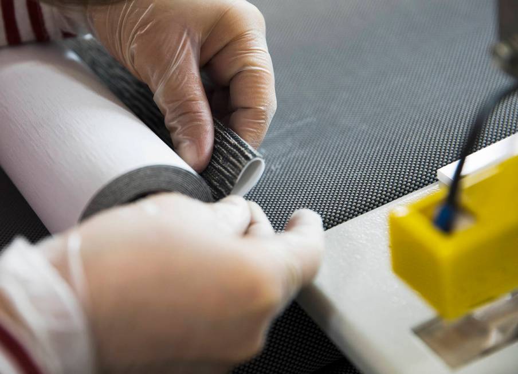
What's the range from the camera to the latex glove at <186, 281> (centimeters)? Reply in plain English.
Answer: The camera is separated from the latex glove at <186, 281> by 41.3 cm.
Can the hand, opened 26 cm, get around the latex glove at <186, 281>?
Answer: yes
